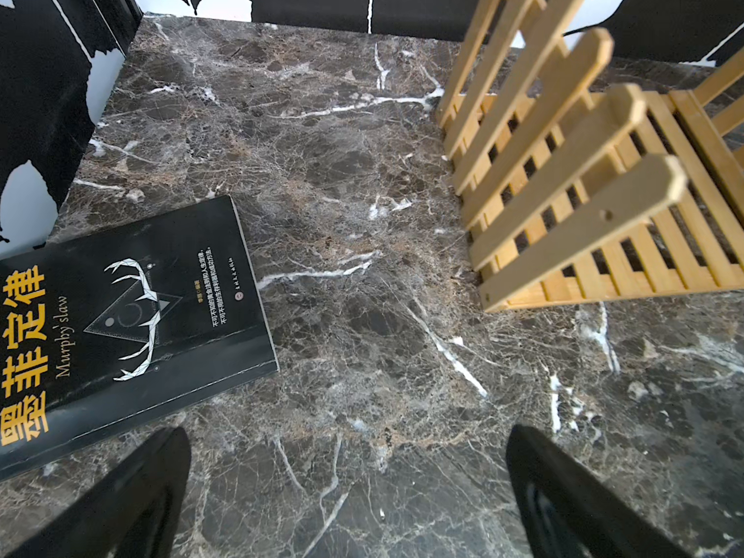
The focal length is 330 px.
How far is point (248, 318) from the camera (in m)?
0.251
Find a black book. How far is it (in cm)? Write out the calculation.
Location: (113, 327)
Endpoints: (57, 244), (115, 433)
Apparent size = sqrt((115 - 57)^2 + (433 - 244)^2) = 198 px
Actual size: about 14.6 cm
Distance from the camera = focal length * actual size / apparent size = 330 * 14.6 / 198 = 24.3 cm
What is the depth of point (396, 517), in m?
0.222
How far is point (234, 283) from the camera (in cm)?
26.2
